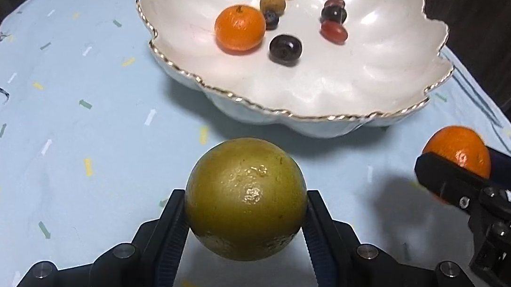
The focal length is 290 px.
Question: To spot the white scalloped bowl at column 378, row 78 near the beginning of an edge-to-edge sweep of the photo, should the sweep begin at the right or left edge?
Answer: right

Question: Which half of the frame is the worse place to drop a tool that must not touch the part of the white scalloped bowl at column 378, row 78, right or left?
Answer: right

